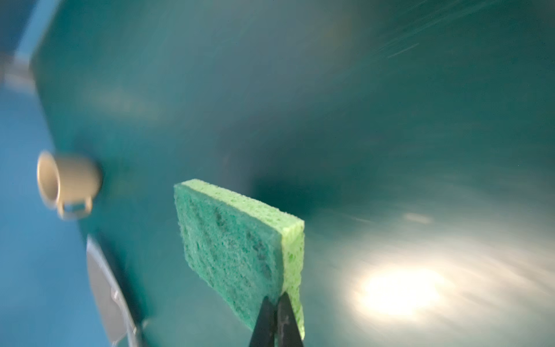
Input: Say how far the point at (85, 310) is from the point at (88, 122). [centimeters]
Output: 33.1
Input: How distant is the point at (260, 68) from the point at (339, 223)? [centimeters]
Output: 15.2
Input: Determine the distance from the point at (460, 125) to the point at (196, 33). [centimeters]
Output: 25.0
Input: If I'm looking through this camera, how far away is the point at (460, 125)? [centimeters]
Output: 12.9
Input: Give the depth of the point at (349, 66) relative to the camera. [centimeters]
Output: 15.2
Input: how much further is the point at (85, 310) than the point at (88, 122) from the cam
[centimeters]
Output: 5.6
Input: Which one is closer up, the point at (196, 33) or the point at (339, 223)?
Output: point at (339, 223)
